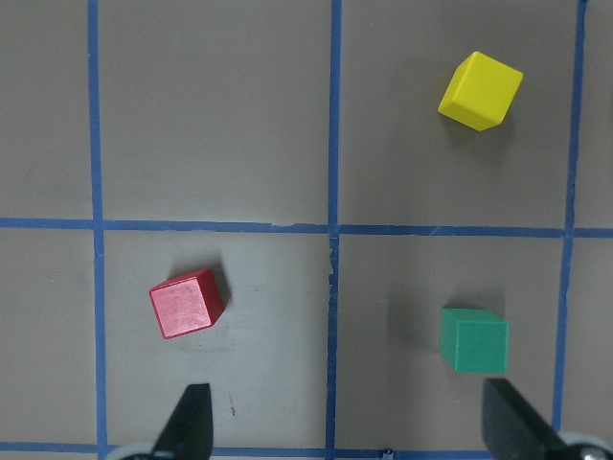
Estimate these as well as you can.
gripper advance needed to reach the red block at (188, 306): 245 mm
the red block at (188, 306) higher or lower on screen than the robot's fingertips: higher
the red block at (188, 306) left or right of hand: left
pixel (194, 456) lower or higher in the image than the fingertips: lower
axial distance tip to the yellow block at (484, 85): 259 mm
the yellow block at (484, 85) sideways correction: 143 mm right
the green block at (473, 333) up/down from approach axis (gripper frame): 66 mm down
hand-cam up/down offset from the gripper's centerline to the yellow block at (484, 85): 160 mm up
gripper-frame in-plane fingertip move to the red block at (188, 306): 126 mm left and 39 mm down
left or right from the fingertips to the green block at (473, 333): right
